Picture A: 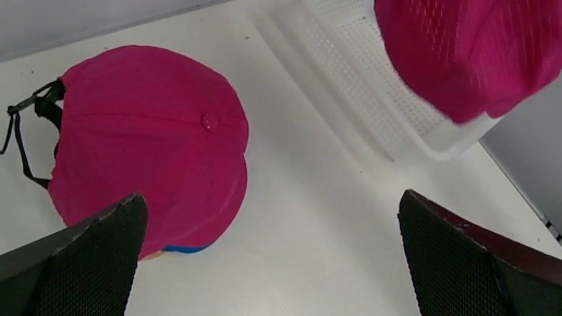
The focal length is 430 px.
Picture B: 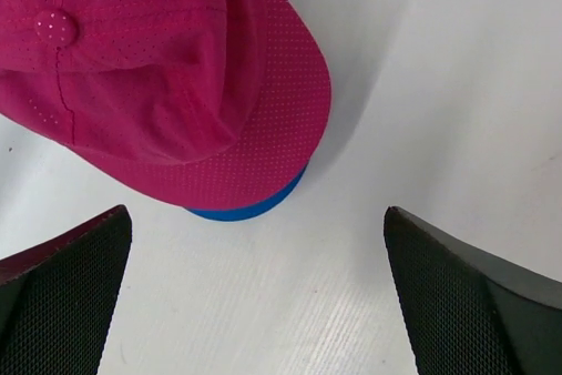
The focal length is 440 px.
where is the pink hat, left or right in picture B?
left
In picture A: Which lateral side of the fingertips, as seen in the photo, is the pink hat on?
right
